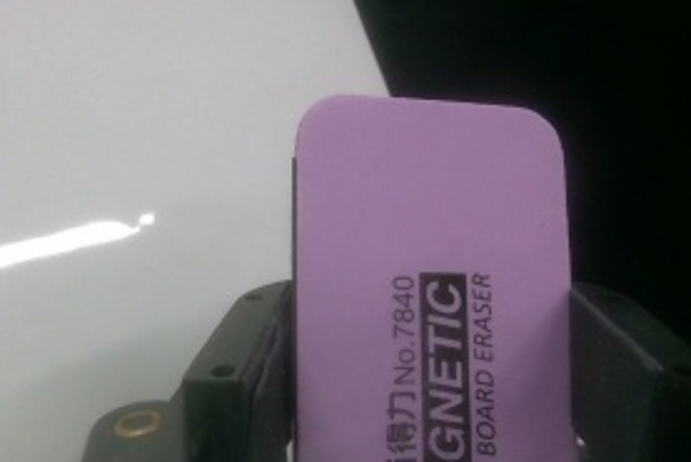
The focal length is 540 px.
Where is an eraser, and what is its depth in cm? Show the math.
Position in the image: (430, 353)
Edge pixels: (295, 345), (566, 341)
Span in pixels = √((566 - 295)² + (345 - 341)²) = 271 px
Physical span ≈ 4.5 cm
Depth = focal length · physical span / span in pixels = 540 · 4.5 / 271 = 9.0 cm
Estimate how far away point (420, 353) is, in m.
0.090
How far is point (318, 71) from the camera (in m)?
0.254
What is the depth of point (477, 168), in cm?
9.5
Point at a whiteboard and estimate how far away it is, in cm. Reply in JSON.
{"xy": [36, 178], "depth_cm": 15.6}
